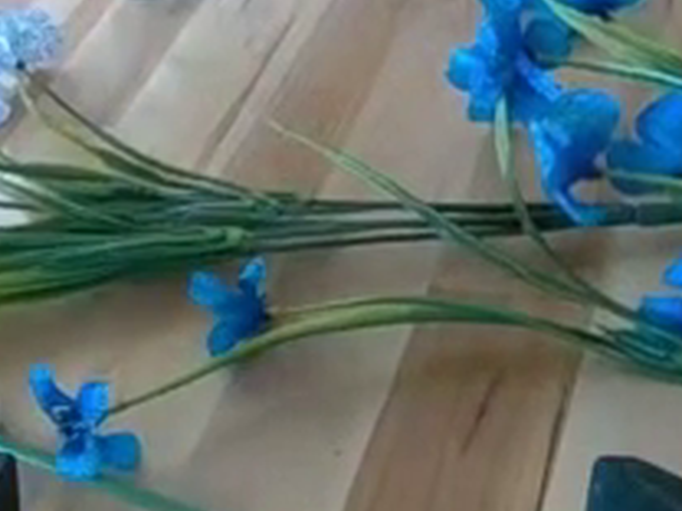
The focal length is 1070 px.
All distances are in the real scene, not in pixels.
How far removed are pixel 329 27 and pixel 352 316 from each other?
0.506ft

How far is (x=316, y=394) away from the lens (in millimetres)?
274

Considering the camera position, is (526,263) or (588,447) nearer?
(588,447)

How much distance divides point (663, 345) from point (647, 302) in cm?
1.1

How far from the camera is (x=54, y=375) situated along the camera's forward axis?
0.297m

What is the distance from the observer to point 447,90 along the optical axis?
1.168ft

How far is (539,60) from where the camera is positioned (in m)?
0.312

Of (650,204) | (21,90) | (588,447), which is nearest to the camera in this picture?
(588,447)

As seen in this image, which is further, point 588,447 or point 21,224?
point 21,224

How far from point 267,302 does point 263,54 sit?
133 mm

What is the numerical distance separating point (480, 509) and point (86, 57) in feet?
0.867

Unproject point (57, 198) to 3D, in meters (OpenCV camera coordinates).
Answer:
(-0.092, -0.018, 0.336)

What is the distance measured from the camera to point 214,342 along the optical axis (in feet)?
0.932

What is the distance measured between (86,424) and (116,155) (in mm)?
120

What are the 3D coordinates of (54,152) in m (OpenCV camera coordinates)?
(-0.104, -0.037, 0.379)

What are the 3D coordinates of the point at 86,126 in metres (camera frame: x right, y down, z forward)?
(-0.088, -0.045, 0.363)

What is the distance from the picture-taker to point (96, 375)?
29.4cm

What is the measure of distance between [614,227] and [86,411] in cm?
14.7

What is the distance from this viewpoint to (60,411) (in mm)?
267

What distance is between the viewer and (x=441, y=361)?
27.3 centimetres

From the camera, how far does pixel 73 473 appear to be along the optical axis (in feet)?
0.846

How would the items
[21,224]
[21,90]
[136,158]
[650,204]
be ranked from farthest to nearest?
[21,90] → [136,158] → [21,224] → [650,204]
